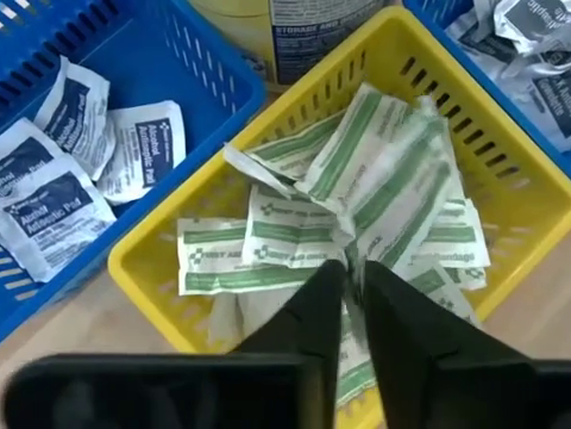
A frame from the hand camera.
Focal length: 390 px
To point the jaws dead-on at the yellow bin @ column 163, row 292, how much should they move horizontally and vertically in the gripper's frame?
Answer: 70 mm left, then 22 mm down
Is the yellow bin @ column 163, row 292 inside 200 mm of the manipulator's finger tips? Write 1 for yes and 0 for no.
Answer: 1
